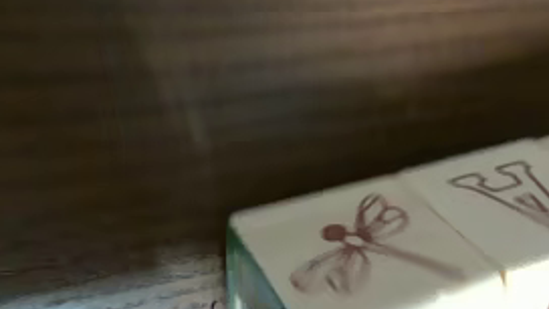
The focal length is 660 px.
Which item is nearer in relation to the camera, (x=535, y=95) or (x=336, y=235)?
(x=336, y=235)

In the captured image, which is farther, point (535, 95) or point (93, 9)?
point (535, 95)

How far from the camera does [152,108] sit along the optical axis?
9.8cm

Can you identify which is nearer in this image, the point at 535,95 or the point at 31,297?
the point at 31,297

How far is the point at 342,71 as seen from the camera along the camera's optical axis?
113 mm

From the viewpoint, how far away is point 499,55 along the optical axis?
132 millimetres

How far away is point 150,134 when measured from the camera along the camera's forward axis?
0.323 feet

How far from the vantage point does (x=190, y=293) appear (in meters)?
0.111

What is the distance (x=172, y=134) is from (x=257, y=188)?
1.9 centimetres

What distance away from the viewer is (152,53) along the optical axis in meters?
0.095

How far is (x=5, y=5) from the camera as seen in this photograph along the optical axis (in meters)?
0.083

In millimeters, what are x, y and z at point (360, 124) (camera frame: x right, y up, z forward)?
(15, 6, 119)

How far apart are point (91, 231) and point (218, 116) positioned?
26 mm

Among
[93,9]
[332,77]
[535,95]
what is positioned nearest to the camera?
[93,9]

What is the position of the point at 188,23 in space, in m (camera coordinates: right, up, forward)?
(-0.013, 0.020, 0.096)

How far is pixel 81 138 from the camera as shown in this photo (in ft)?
0.306

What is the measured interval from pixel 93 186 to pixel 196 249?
0.022m

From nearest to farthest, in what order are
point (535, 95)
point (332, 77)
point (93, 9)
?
point (93, 9)
point (332, 77)
point (535, 95)

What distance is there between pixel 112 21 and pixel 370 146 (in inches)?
2.12

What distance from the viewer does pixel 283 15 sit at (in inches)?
4.11

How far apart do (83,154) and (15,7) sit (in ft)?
0.076

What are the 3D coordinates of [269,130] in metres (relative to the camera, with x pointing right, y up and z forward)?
(-0.001, 0.004, 0.109)

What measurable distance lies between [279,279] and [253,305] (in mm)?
10
